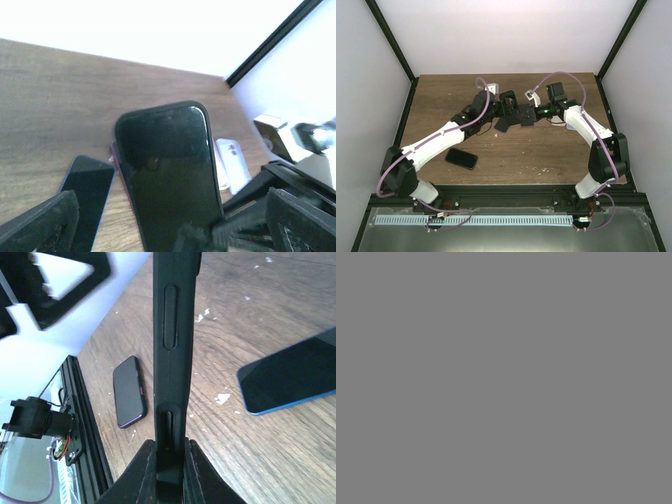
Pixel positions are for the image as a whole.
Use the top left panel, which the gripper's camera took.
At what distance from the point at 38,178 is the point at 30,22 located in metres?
0.314

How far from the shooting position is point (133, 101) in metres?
0.494

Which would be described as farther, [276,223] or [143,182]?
[143,182]

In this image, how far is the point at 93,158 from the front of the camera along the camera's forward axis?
1.205ft

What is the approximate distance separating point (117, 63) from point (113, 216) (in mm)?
385

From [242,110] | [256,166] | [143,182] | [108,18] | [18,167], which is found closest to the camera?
[143,182]

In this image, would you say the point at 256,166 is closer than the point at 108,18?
No

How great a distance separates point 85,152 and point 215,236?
0.899ft

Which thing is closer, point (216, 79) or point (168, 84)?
point (168, 84)

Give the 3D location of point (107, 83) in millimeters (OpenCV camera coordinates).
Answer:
(-149, -103, 482)

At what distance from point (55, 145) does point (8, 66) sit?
0.187 meters

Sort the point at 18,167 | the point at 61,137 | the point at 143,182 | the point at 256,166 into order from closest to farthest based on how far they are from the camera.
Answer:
the point at 143,182 → the point at 18,167 → the point at 61,137 → the point at 256,166

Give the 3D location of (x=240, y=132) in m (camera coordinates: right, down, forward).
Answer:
(0.219, 0.015, 0.643)

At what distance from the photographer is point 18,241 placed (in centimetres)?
6.0

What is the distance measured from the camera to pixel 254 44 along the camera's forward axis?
2.305 ft

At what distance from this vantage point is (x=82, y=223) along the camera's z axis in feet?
0.974

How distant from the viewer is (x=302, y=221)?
0.224 feet

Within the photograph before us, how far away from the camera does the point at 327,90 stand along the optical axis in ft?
1.881

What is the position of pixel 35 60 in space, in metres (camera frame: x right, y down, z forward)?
(-0.279, -0.139, 0.420)

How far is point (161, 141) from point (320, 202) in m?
0.134

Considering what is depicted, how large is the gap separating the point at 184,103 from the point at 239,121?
22.18 inches

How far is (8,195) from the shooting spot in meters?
0.279

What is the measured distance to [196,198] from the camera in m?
0.171
